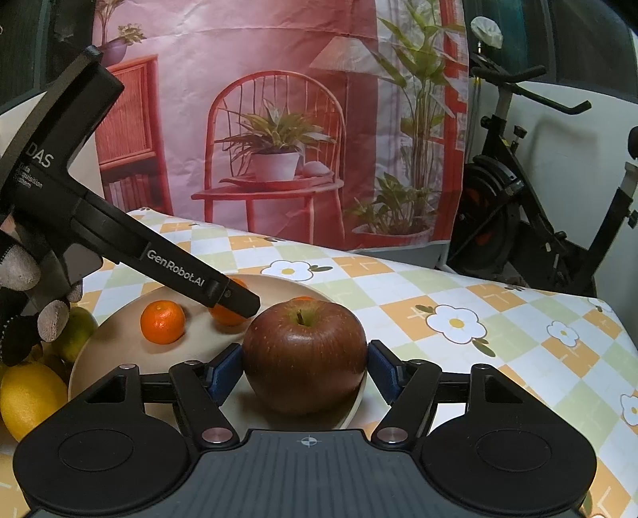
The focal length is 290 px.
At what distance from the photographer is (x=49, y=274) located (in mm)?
125

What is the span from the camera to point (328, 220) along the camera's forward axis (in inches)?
37.62

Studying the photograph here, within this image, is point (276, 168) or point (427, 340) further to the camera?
point (276, 168)

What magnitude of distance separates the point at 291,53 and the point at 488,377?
2.932 feet

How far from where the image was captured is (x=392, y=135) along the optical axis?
2.838 feet

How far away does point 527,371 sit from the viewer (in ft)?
0.575

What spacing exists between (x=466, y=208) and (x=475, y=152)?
244mm

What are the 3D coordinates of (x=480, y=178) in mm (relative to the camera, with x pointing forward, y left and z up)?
(977, -689, 393)

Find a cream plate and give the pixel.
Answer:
(111, 358)

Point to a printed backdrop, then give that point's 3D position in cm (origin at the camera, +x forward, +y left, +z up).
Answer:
(278, 138), at (78.8, 7.6, 40.0)

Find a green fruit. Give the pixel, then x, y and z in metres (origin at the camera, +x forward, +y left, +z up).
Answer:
(77, 335), at (0.172, 0.171, -0.043)

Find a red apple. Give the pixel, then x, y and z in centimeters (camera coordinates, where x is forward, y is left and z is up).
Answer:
(304,355), at (11.9, 0.0, -3.1)

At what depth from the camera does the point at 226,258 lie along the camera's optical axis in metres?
0.356

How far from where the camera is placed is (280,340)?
12.3 cm

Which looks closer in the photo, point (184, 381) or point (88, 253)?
point (184, 381)

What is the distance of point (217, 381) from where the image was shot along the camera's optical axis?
0.102 meters

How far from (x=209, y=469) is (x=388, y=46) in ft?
3.453

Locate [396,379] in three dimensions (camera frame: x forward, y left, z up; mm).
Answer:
(99, -32, -36)

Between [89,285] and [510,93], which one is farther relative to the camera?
[510,93]

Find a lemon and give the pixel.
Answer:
(31, 399)

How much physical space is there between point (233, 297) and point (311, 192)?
768 millimetres

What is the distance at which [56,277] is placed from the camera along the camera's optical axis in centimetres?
13.0
